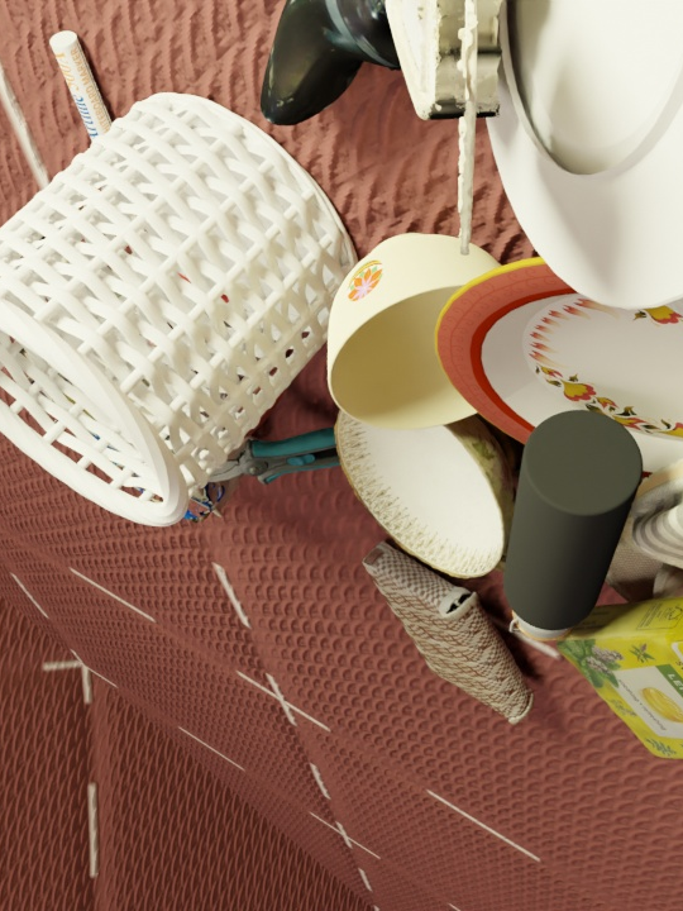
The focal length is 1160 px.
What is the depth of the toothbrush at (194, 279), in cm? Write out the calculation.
Edges: (74, 276), (315, 276)
True size parallel to the image plane ≈ 17.5 cm
Size in pixels = 315 - 74 = 241 px
Distance = focal length · true size / size in pixels = 1160 · 17.5 / 241 = 84.2 cm
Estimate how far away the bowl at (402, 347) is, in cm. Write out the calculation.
Edges: (412, 233), (412, 429)
True size parallel to the image plane ≈ 10.7 cm
Size in pixels = 429 - 233 = 196 px
Distance = focal length · true size / size in pixels = 1160 · 10.7 / 196 = 63.3 cm
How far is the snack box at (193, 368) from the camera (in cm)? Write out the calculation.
Edges: (107, 371), (301, 371)
True size parallel to the image plane ≈ 14.4 cm
Size in pixels = 301 - 107 = 194 px
Distance = focal length · true size / size in pixels = 1160 · 14.4 / 194 = 86.1 cm
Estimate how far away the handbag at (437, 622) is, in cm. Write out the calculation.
Edges: (396, 548), (512, 724)
True size parallel to the image plane ≈ 18.9 cm
Size in pixels = √((512 - 396)² + (724 - 548)²) = 211 px
Distance = focal length · true size / size in pixels = 1160 · 18.9 / 211 = 103.9 cm
